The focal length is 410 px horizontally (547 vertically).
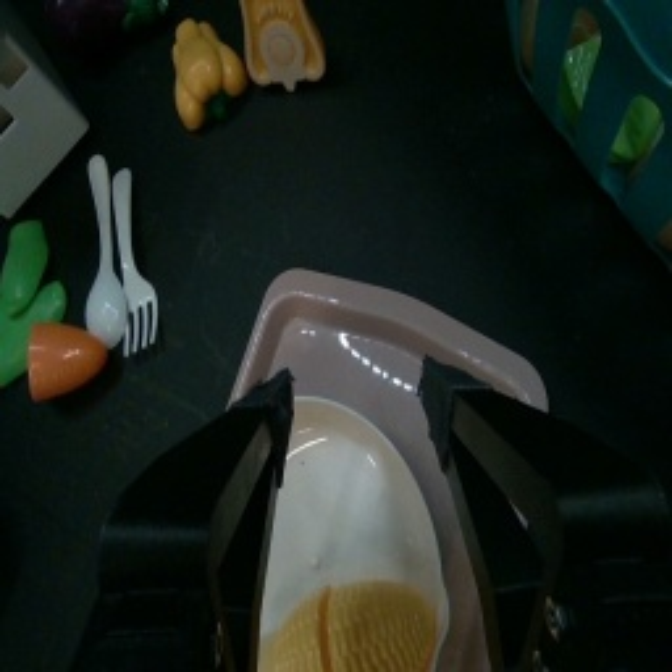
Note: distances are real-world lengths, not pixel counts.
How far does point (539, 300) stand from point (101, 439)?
0.266 metres

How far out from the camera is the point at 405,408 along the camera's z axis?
0.220 m

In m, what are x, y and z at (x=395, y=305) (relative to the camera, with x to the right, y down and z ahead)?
(0.033, -0.013, 0.226)

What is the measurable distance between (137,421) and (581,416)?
0.249 meters

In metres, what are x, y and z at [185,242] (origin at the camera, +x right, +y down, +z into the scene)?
(-0.101, -0.048, 0.276)

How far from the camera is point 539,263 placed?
224mm

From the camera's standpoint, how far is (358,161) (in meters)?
0.262

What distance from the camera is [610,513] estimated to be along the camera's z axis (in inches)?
2.78

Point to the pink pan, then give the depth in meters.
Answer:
[366,397], 0.226 meters

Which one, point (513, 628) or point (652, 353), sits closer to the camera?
point (513, 628)

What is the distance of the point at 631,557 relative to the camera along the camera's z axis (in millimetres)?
71

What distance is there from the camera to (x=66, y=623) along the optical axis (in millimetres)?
234

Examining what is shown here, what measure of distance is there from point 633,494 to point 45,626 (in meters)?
0.295

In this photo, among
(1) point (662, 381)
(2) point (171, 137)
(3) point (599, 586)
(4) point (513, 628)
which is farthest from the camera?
(2) point (171, 137)

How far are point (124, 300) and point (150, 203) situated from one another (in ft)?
0.192

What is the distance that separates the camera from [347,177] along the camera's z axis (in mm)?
261

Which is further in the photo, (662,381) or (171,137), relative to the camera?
(171,137)

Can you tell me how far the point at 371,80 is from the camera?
0.903 feet
